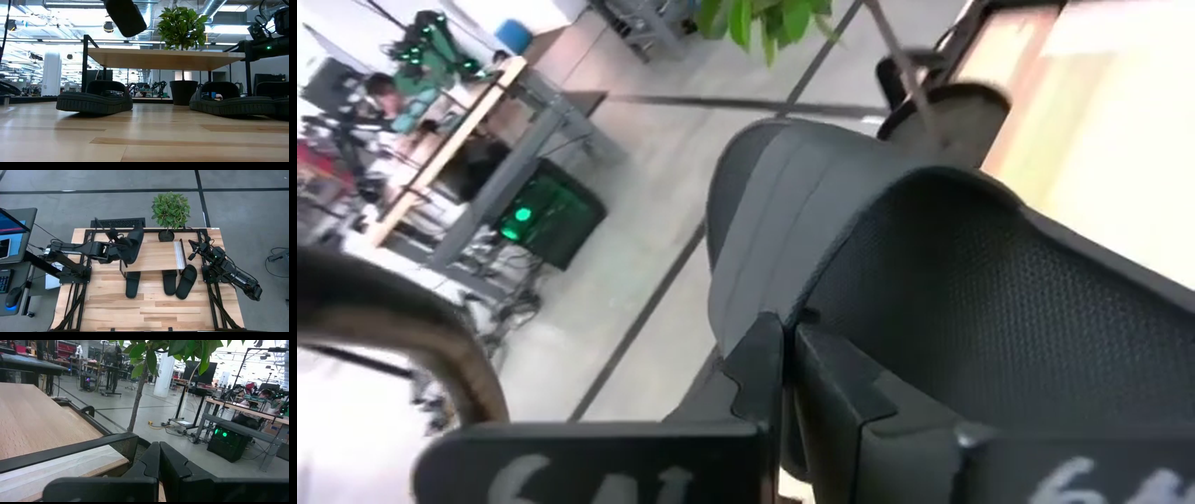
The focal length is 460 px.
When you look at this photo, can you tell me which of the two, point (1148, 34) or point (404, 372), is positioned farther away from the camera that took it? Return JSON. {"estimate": "point (404, 372)"}
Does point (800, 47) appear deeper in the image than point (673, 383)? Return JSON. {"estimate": true}
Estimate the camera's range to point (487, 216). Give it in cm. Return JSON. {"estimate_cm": 246}
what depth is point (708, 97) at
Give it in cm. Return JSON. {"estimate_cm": 282}
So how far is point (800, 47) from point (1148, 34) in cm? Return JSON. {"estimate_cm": 242}
